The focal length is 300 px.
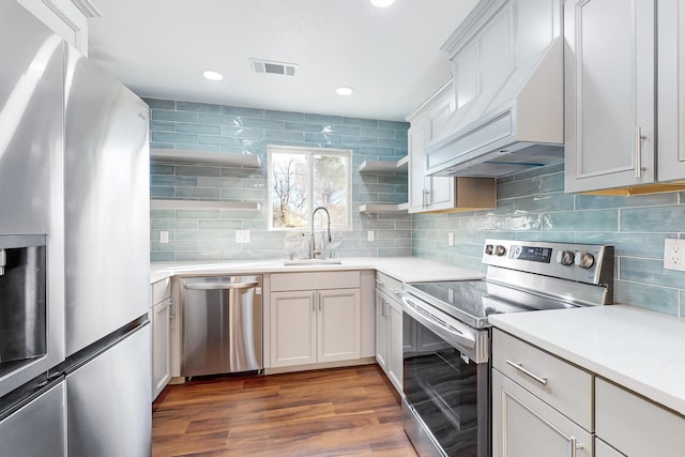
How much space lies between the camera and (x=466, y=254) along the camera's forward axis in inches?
95.3

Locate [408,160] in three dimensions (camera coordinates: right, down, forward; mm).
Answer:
(606, -631, 2803)

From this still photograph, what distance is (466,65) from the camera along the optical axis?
1.81 meters

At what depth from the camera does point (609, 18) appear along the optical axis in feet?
3.39

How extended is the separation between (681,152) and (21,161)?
5.56 feet

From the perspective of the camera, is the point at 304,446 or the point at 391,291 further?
the point at 391,291

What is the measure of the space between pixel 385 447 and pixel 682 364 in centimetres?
143

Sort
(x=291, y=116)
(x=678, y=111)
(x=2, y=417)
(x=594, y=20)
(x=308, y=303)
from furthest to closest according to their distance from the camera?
(x=291, y=116)
(x=308, y=303)
(x=594, y=20)
(x=678, y=111)
(x=2, y=417)

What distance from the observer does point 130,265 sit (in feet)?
3.81

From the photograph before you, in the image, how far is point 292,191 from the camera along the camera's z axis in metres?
3.20

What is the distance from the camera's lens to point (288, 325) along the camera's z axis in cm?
248

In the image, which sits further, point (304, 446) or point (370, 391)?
point (370, 391)

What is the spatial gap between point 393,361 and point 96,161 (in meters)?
2.08

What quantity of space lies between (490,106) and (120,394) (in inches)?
75.2

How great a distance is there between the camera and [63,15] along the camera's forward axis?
1106 mm

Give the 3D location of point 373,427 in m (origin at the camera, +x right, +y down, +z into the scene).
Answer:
(0.19, 1.22, 1.87)

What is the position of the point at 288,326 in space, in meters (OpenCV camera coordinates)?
(-0.44, 0.80, 2.48)

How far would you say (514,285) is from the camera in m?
1.77

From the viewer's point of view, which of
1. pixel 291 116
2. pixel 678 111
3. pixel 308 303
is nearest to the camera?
pixel 678 111

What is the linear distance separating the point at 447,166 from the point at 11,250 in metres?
1.74

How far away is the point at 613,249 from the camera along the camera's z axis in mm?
1327

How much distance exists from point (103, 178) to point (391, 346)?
2002 millimetres

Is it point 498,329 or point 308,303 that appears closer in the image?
point 498,329
